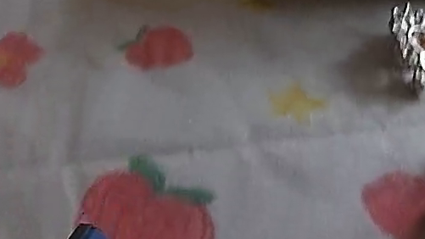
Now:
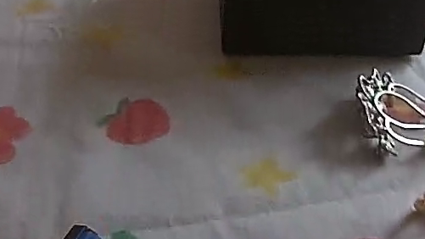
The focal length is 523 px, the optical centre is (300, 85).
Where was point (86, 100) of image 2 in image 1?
[104, 26]
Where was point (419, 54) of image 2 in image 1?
out of view
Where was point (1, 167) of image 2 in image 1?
[10, 91]
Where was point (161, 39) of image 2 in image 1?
out of view
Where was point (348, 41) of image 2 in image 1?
out of view
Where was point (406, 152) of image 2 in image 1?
out of view
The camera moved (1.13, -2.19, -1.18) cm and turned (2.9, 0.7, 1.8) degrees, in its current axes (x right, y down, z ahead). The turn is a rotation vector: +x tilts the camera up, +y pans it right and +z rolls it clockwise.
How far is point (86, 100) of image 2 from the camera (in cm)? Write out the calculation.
Match in image 1: (104, 26)
Lens distortion: too large to triangulate
Estimated depth ≈ 26.1 cm
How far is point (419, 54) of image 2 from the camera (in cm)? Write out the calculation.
Match in image 1: out of view, so can't triangulate
Estimated depth ≈ 32.6 cm
